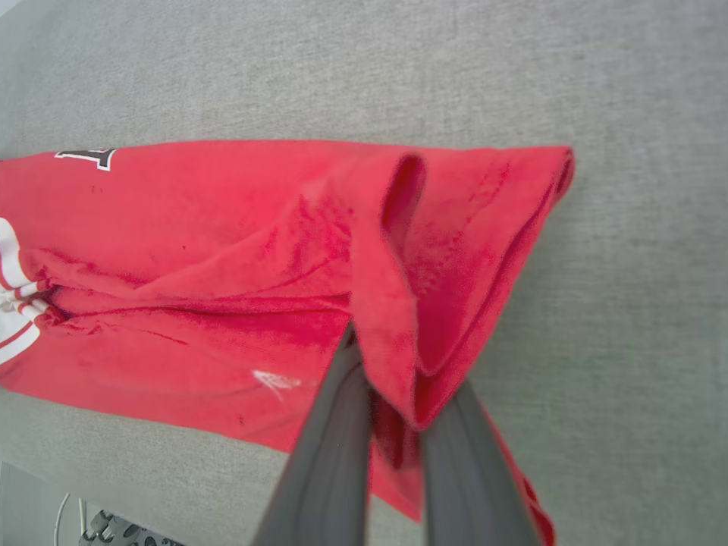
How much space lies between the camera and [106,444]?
234 millimetres

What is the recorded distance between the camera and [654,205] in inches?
4.46

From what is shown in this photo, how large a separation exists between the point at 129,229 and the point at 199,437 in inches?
4.65

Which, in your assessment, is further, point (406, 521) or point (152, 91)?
point (152, 91)

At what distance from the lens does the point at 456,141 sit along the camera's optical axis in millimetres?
143

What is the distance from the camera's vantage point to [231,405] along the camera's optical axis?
184 mm

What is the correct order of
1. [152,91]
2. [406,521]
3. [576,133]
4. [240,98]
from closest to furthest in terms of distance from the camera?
[576,133]
[406,521]
[240,98]
[152,91]

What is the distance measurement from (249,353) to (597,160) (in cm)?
15.8

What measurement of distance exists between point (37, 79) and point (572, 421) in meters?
0.46

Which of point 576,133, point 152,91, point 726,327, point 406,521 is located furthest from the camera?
point 152,91

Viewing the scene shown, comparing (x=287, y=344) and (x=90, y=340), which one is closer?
(x=287, y=344)

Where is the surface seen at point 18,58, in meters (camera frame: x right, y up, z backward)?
(-0.335, 0.208, -0.357)

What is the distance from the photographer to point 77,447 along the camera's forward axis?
9.76 inches

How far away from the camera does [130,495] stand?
0.739ft

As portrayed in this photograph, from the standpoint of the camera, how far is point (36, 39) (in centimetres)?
34.5

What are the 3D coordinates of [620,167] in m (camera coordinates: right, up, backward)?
(0.087, 0.036, -0.118)

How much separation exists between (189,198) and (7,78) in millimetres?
345

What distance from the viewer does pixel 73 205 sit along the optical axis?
22.9 centimetres

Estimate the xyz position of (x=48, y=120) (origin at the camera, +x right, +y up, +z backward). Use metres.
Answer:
(-0.243, 0.118, -0.290)

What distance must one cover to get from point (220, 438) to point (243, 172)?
13.3 cm

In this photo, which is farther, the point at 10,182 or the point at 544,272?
the point at 10,182

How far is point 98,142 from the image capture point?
25.0cm

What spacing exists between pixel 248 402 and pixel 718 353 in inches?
7.22
